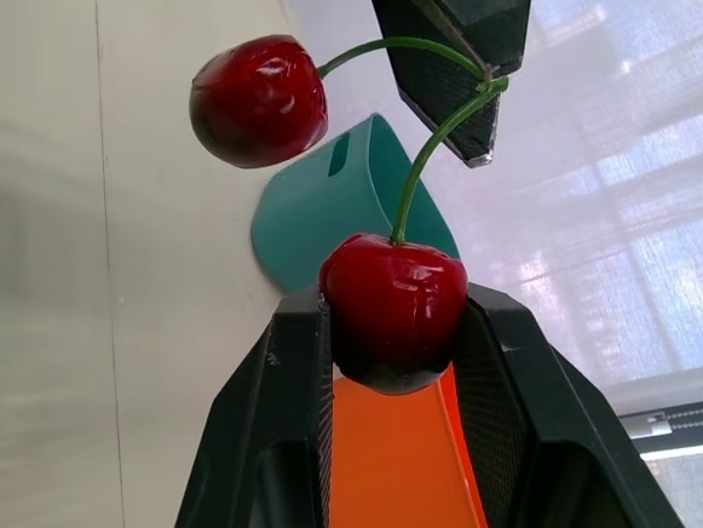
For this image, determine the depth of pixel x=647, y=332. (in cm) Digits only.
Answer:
69.9
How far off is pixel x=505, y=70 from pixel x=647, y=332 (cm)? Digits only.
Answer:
75.6
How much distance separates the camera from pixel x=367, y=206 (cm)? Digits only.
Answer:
41.5
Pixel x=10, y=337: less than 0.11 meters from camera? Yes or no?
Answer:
no
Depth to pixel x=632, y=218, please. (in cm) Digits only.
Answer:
71.0
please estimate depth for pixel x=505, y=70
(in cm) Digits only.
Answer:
8.0
